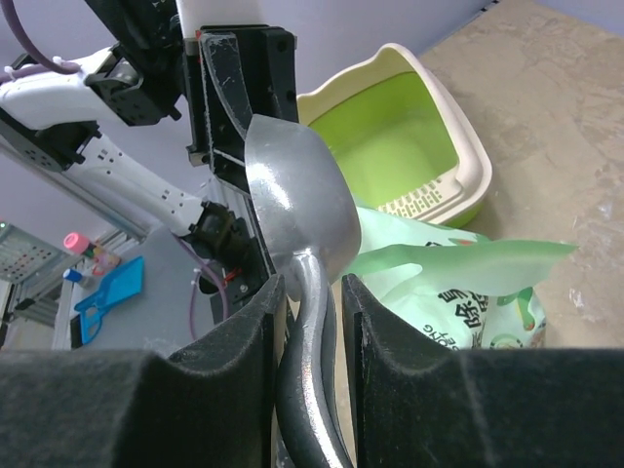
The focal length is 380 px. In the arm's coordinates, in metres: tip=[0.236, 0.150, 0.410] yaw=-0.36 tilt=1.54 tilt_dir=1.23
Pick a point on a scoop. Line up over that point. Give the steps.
Scoop: pixel (304, 207)
Going straight down, the gripper lands at: (315, 279)
Error right in the image ~ 0.000 m
Error up in the image ~ 0.028 m
Image right, in the arm's axes = (cos(yaw), sin(yaw)) = (cos(-0.36), sin(-0.36)) = (0.936, -0.352)
Image up, in the arm's axes = (-sin(yaw), cos(yaw)) = (0.352, 0.936)
Move = error right * image right + error up * image up = 0.000 * (0.936, -0.352) + 0.028 * (0.352, 0.936) = (0.010, 0.026) m
New position = tip + move = (0.236, 0.150) + (0.010, 0.026) = (0.246, 0.176) m
Length of the move = sqrt(0.010**2 + 0.026**2) = 0.028 m
Already lined up (within 0.02 m)? 0.028 >= 0.02, so no
